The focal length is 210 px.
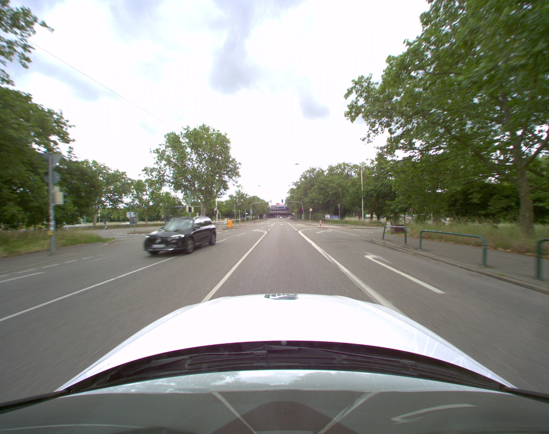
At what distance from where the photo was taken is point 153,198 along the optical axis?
5491 cm

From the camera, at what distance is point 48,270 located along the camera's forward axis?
682 cm

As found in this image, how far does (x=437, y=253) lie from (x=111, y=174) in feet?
183

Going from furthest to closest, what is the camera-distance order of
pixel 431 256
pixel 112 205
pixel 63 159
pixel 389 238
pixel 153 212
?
1. pixel 153 212
2. pixel 112 205
3. pixel 389 238
4. pixel 63 159
5. pixel 431 256

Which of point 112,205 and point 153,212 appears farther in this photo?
point 153,212

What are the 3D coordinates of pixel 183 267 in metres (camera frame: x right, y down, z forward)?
(-2.98, 1.61, 6.47)

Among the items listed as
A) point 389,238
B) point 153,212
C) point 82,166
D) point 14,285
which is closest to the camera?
point 14,285

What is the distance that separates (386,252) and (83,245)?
58.2ft

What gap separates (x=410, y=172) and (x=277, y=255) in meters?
15.0

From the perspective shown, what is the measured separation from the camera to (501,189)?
57.2 ft

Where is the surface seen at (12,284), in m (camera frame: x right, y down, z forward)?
(-6.98, 1.77, 5.40)

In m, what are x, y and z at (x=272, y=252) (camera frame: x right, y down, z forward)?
(-0.26, 1.55, 8.89)

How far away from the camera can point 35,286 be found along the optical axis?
5076 mm

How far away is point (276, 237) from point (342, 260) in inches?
346

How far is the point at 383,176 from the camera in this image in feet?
118

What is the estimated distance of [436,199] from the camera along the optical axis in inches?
786

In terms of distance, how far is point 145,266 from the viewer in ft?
22.6

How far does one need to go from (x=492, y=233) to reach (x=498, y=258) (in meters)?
3.30

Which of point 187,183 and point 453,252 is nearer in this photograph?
point 453,252

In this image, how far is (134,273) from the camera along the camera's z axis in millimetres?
6074

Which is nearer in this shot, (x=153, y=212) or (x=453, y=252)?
(x=453, y=252)

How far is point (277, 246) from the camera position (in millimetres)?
10332

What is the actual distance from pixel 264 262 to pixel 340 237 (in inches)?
372
